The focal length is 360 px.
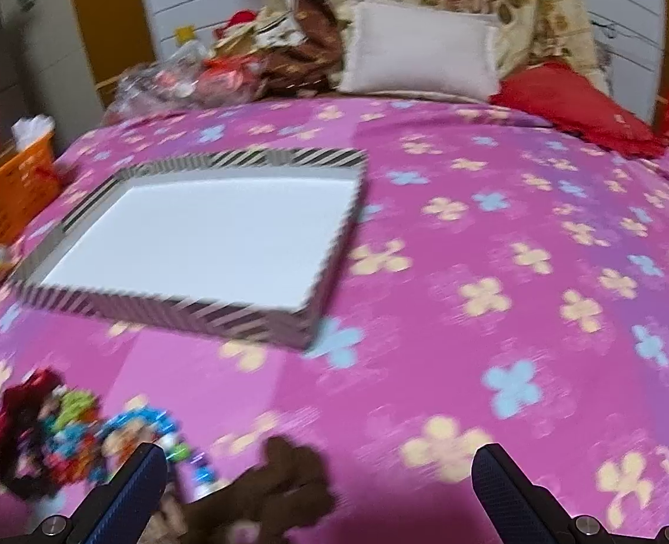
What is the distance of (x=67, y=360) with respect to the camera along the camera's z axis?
22.2cm

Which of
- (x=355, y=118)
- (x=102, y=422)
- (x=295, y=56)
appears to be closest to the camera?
(x=102, y=422)

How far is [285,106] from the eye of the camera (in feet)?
2.219

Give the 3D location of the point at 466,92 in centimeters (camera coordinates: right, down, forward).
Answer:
(32.7, -46.4, 79.2)

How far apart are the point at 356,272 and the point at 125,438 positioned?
19.2cm

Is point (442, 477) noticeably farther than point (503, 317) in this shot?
No

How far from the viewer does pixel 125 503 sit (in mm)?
66

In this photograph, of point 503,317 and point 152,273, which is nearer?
point 503,317

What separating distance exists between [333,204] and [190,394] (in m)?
0.219

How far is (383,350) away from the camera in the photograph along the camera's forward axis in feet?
0.704

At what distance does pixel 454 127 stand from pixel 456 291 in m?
0.375

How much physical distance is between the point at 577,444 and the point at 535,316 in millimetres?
97

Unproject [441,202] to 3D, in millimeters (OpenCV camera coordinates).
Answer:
(105, -72, 346)

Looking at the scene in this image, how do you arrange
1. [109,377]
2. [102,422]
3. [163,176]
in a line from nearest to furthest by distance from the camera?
[102,422] → [109,377] → [163,176]

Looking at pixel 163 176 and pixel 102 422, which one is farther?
pixel 163 176

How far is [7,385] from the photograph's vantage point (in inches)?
8.05

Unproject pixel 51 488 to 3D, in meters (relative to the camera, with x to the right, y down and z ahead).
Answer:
(-0.177, 0.124, 0.143)

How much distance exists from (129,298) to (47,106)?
5.554ft

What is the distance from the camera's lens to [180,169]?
16.06 inches

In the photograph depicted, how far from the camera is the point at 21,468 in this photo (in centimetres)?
15.0

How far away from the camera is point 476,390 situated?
189 millimetres

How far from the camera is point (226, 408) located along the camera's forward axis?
18.9 centimetres

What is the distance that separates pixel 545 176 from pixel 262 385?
427mm
